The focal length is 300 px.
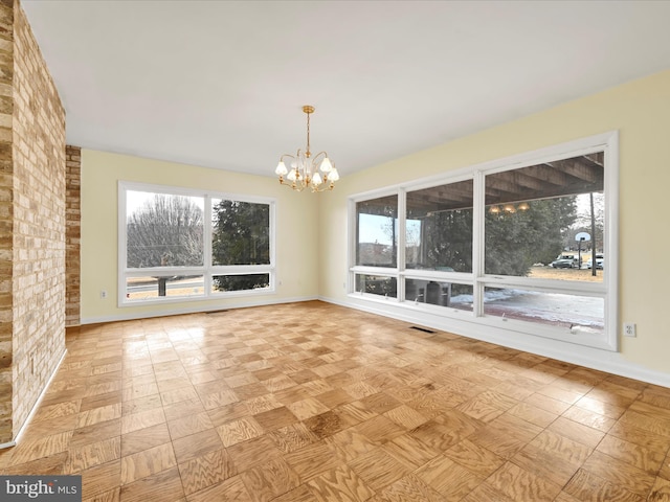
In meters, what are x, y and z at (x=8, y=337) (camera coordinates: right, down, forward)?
(-1.92, 0.51, 1.77)

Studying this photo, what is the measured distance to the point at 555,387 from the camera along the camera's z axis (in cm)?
253

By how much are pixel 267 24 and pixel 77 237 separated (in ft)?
14.3

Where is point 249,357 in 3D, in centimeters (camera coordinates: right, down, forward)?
(-91, 114, 322)

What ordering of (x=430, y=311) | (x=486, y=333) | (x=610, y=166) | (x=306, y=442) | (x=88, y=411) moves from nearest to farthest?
1. (x=306, y=442)
2. (x=88, y=411)
3. (x=610, y=166)
4. (x=486, y=333)
5. (x=430, y=311)

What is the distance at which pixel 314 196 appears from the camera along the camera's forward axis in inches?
270

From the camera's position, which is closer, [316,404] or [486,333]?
[316,404]

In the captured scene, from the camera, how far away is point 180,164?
17.4 feet

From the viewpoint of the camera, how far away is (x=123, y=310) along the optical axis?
4.80 metres

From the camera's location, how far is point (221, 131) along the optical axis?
385cm

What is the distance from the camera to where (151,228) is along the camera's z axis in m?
5.11

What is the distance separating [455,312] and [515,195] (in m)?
1.71

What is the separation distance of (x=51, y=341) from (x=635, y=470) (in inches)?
170

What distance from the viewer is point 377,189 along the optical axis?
5426mm

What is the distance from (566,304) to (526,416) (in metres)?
1.74

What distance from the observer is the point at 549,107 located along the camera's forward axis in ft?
10.4

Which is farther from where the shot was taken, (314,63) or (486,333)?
(486,333)

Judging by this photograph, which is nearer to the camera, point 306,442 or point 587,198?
point 306,442

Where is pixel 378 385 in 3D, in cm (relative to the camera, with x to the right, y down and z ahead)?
(37, 114, 254)

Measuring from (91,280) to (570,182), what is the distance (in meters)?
6.47

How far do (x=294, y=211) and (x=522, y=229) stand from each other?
436 centimetres

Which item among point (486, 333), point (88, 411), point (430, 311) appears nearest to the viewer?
point (88, 411)

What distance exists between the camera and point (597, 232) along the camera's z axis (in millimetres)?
3010
